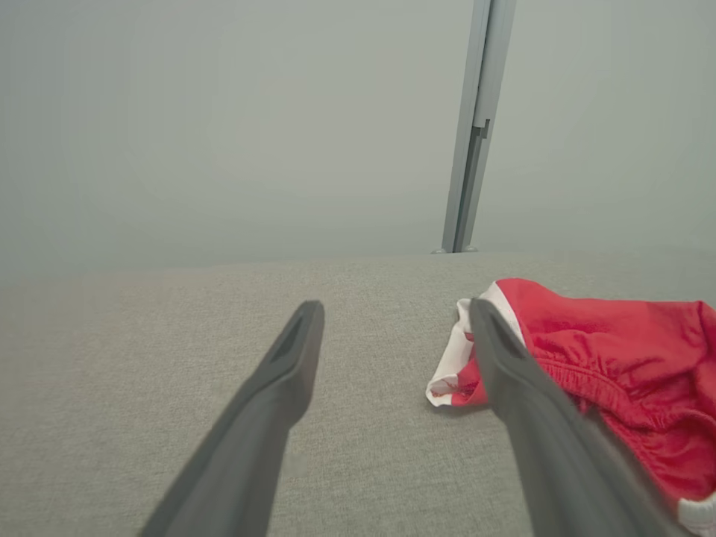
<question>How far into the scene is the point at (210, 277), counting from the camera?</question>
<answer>40.9cm.</answer>
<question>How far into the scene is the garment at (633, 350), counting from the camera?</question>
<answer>22.5cm.</answer>
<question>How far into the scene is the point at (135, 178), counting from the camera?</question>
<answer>64.2cm.</answer>
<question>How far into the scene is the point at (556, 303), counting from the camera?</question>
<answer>26.8cm.</answer>
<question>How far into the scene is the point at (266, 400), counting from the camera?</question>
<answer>7.3cm.</answer>
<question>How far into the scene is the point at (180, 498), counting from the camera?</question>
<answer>5.6cm.</answer>
